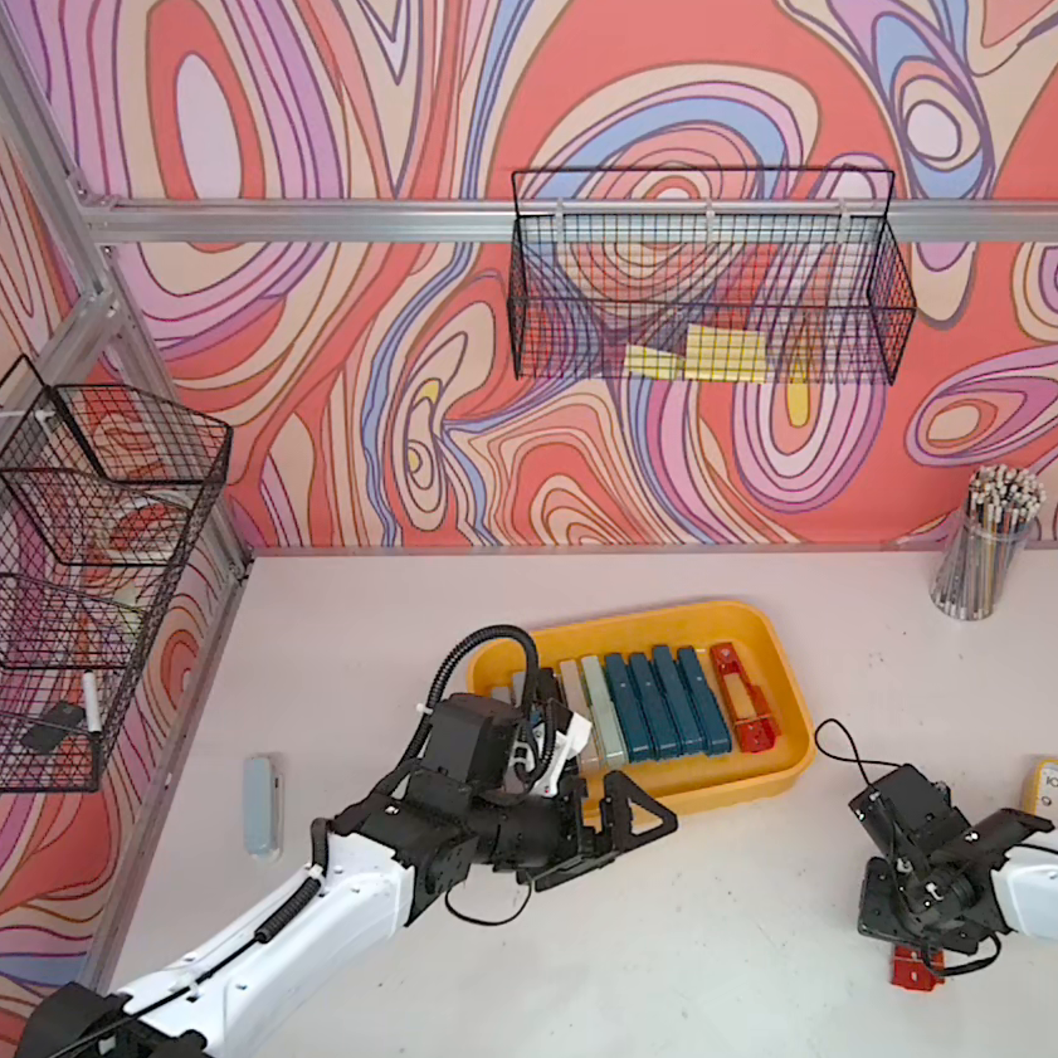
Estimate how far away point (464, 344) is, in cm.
104.2
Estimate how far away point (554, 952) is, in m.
0.89
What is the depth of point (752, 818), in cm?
97.1
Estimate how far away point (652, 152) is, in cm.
89.0
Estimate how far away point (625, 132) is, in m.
0.88
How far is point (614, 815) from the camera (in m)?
0.71
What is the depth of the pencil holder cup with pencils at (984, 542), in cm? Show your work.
Edges: (956, 618), (1013, 467)
Actual span ≈ 19.9 cm
Span in pixels = sqrt((1013 - 956)^2 + (618 - 467)^2) = 161 px
Focal length ≈ 920 px
Depth = focal length * actual span / span in pixels = 920 * 19.9 / 161 = 113.7 cm
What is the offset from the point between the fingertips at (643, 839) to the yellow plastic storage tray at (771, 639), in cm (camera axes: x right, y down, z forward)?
14.9, -17.5, 25.2
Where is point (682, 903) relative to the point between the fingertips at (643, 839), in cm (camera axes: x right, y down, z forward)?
4.0, 9.0, 11.7
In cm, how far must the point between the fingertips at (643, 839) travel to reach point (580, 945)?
16.5
